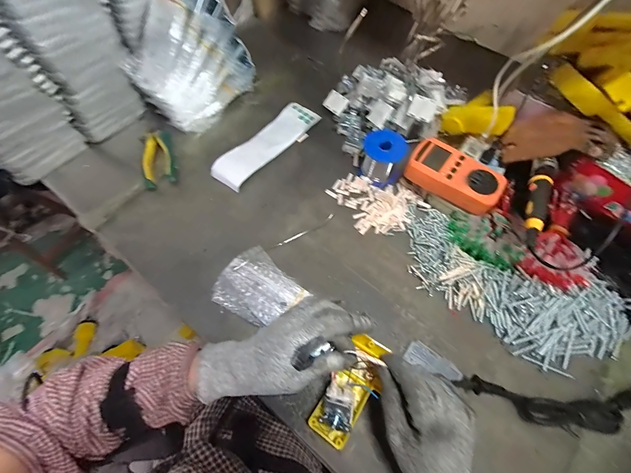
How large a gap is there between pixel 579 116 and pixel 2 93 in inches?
30.65

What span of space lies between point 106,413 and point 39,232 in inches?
54.52

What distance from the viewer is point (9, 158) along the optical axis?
0.402m

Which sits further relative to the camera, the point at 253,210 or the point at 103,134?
the point at 103,134

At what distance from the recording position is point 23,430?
26.1cm

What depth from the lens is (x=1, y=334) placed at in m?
1.063

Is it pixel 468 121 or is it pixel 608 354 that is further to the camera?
pixel 468 121

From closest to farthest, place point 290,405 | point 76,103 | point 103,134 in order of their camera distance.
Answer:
1. point 290,405
2. point 76,103
3. point 103,134

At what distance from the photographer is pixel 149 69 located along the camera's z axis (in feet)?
1.354

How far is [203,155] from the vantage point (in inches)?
18.28

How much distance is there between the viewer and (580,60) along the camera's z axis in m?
0.439

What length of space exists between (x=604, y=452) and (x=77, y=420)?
0.562m

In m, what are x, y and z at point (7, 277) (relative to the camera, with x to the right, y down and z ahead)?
(-1.263, 0.169, 1.143)

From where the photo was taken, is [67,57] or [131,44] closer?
[67,57]

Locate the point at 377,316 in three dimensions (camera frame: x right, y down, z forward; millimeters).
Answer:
(83, 107, 373)

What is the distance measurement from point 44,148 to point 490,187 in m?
0.654

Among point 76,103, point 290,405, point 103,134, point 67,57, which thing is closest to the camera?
point 290,405

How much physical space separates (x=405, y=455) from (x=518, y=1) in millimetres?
740

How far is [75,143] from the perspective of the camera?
17.80 inches

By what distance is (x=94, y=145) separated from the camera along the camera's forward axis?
0.474m

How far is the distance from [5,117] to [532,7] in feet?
2.832

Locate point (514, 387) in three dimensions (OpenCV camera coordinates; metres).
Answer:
(0.242, 0.183, 0.339)

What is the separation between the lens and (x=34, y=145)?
0.412 m
